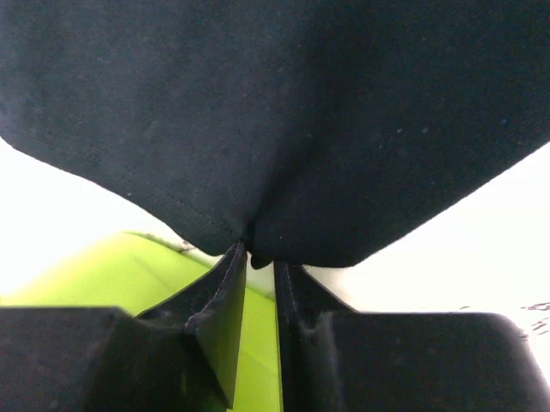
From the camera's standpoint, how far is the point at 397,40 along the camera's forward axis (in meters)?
0.08

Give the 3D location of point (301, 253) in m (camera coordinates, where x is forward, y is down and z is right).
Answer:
(0.137, 0.018, 0.010)

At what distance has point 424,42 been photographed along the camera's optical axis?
79mm

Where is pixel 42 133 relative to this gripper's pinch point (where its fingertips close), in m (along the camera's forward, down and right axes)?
(0.002, -0.054, -0.100)

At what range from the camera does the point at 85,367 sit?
3.1 centimetres

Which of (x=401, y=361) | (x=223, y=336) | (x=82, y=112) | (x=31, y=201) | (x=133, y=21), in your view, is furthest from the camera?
(x=31, y=201)

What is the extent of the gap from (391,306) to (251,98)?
108 millimetres

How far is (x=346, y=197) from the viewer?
116 millimetres

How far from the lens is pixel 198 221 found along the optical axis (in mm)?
155

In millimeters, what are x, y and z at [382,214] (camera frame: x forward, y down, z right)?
(115, 1, 36)

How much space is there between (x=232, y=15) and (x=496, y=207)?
94 mm

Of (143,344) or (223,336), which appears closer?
(143,344)

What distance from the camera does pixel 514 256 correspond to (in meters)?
0.11

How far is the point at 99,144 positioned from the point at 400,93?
0.13 meters

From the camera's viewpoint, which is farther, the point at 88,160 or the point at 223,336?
the point at 88,160

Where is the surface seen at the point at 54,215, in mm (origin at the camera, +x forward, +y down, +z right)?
(220, 3, -147)

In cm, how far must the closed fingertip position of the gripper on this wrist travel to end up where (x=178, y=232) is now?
4.6

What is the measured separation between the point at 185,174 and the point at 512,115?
4.47 inches

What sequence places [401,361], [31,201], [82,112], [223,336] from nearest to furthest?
[401,361], [223,336], [82,112], [31,201]

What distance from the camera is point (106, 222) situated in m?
0.20

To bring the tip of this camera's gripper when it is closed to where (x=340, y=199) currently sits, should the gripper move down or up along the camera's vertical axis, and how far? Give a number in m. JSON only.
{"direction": "up", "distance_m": 0.022}

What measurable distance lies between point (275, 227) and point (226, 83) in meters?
0.06

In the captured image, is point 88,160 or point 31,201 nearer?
point 88,160

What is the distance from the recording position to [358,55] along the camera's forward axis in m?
0.09

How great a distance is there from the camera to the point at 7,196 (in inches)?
9.00

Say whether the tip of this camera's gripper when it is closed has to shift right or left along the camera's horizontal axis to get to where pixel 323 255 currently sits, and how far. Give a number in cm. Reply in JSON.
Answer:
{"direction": "right", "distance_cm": 2.5}

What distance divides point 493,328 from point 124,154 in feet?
0.49
